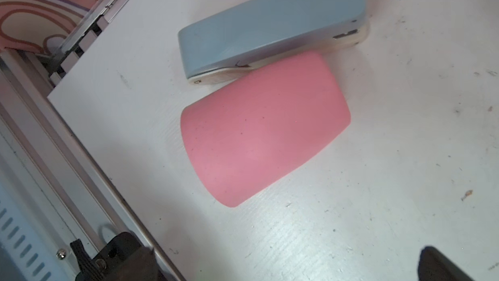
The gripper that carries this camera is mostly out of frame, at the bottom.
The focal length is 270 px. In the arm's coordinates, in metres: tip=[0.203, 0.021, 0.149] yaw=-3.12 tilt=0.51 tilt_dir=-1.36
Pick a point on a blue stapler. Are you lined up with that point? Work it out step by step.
Blue stapler: at (274, 23)
Spot straight below the gripper: (300, 179)
Error right in the image ~ -0.014 m
Error up in the image ~ 0.110 m
Image right, in the arm's axes = (cos(yaw), sin(yaw)) = (cos(-3.12), sin(-3.12)) = (-1.000, -0.022)
Image up, in the arm's axes = (-sin(yaw), cos(yaw)) = (0.022, -1.000)
Move = error right * image right + error up * image up = -0.014 * (-1.000, -0.022) + 0.110 * (0.022, -1.000) = (0.016, -0.110) m
Target = tip + move = (0.203, 0.021) + (0.016, -0.110) = (0.219, -0.089) m
Distance to move = sqrt(0.016**2 + (-0.110)**2) = 0.111 m
Lined up (within 0.02 m)? 0.111 >= 0.02, so no
